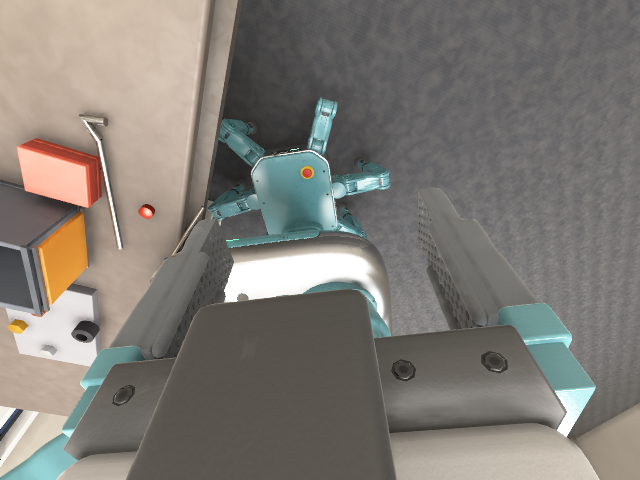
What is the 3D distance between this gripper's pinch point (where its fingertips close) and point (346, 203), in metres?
1.358

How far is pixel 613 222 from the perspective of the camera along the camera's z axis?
1.554m

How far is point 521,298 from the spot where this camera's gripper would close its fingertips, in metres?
0.093

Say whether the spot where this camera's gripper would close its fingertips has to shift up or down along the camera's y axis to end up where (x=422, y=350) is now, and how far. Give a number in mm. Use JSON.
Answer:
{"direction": "down", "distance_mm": 29}

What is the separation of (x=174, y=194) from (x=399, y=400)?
678mm

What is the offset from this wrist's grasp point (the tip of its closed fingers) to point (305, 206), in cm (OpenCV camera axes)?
(-5.4, -12.0, 104.9)

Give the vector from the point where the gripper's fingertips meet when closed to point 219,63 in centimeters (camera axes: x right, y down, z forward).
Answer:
(-17.2, -29.7, 39.2)

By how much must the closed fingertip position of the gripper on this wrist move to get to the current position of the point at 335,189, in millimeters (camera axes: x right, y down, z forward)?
(58, -181, 1026)

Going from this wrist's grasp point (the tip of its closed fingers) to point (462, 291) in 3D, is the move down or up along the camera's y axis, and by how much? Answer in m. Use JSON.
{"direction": "down", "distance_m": 0.021}

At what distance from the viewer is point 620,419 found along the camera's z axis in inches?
102.18

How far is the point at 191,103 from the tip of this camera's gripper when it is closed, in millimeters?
505

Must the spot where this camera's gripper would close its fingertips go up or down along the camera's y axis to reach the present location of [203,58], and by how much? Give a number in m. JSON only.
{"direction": "up", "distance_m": 0.287}

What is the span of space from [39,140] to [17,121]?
4.3cm

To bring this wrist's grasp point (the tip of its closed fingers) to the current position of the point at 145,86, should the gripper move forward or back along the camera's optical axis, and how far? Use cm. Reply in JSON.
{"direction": "forward", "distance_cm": 37.7}

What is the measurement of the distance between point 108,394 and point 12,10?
68.7 centimetres

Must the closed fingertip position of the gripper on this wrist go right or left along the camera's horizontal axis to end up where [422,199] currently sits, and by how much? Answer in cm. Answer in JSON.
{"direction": "right", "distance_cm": 4.5}

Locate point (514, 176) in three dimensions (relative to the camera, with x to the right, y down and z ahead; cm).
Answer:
(86.0, -28.1, 141.9)

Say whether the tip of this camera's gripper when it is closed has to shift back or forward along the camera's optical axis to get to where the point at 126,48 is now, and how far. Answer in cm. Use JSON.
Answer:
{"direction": "forward", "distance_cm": 34.6}

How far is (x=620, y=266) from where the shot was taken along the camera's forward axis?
1713 millimetres

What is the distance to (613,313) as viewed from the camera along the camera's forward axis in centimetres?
192.4
